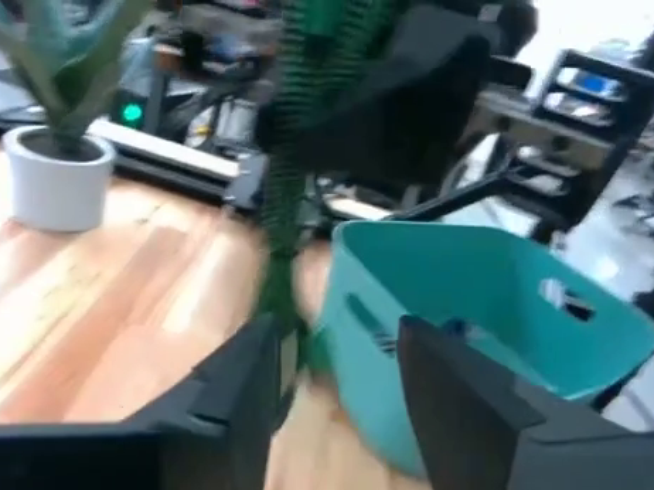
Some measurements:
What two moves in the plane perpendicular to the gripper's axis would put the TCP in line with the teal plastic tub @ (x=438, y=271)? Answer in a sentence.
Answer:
Move the gripper 5.0 in to the right and 4.8 in down.
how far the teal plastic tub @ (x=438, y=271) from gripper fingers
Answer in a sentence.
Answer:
Distance is 15.5 in.
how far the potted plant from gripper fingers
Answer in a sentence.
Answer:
Distance is 16.1 in.
